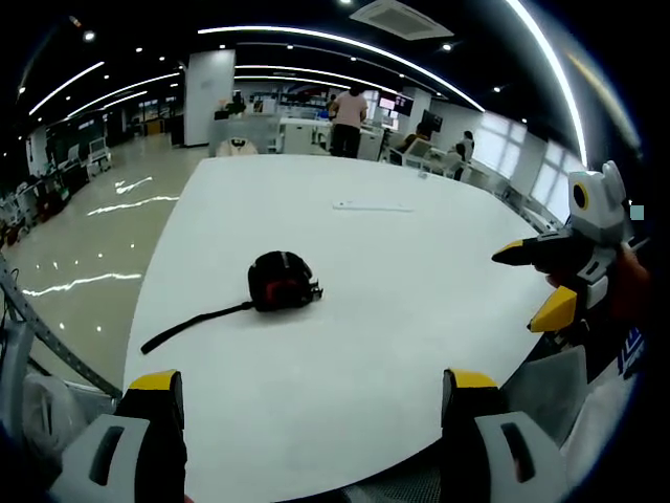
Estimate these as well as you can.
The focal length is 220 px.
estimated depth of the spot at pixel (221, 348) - 0.26 meters
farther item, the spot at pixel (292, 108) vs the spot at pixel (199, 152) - the spot at pixel (292, 108)
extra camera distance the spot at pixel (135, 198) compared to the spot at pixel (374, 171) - 1.22 meters
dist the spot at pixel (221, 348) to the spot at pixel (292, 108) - 6.11 meters
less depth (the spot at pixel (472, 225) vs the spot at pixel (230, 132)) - the spot at pixel (472, 225)
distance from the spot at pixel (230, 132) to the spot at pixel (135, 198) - 2.10 meters
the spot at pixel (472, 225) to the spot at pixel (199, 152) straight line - 5.04 meters
